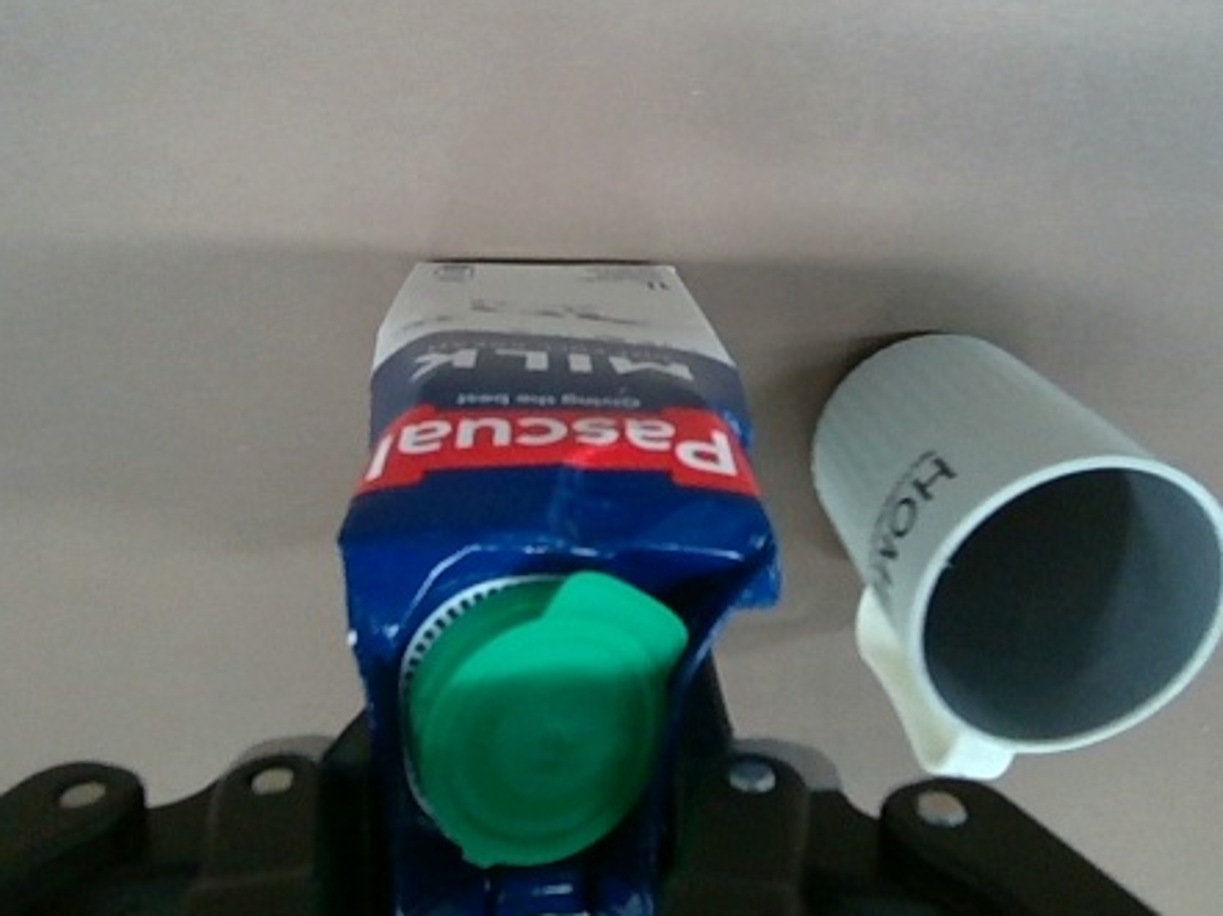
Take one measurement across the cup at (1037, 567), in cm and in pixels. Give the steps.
Physical size ≈ 11.2 cm
Endpoints: (956, 336), (1097, 739)
Apparent size = √((1097 - 956)² + (739 - 336)²) = 427 px
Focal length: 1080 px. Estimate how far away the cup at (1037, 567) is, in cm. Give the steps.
Distance = focal length · physical size / apparent size = 1080 · 11.2 / 427 = 28.3 cm
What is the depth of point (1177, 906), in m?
0.409
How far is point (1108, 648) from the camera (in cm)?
27.6
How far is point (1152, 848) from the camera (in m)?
0.399
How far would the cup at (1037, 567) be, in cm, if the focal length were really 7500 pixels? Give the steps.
Distance = focal length · physical size / apparent size = 7500 · 11.2 / 427 = 196.7 cm
